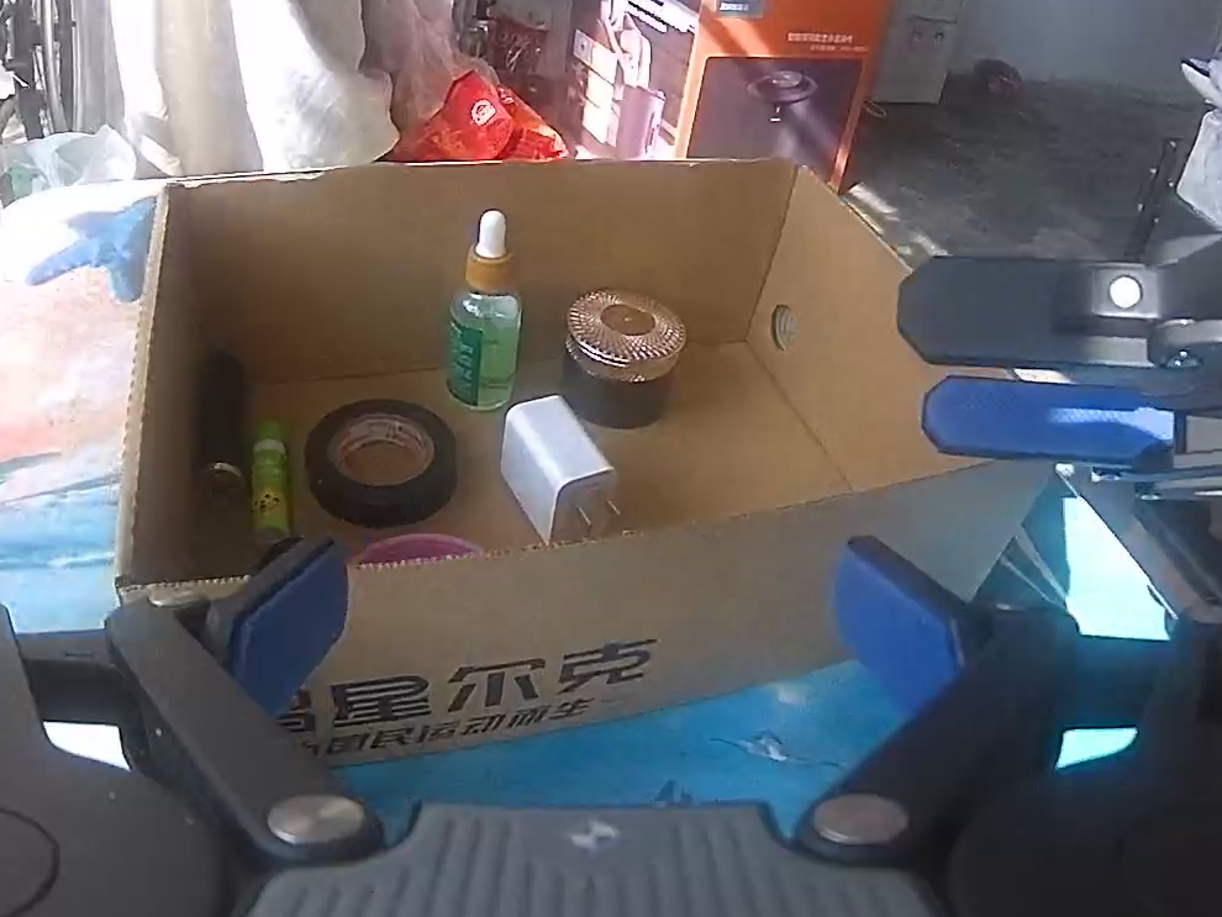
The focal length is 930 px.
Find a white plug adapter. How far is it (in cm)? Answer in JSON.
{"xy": [558, 464], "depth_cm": 37.0}
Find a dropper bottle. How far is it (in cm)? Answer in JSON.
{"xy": [480, 317], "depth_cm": 42.2}
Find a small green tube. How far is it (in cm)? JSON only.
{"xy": [270, 474], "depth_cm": 37.5}
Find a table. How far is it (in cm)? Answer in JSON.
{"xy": [3, 431], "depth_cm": 38.5}
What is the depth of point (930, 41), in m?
2.291
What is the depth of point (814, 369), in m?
0.465
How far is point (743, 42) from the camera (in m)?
1.495
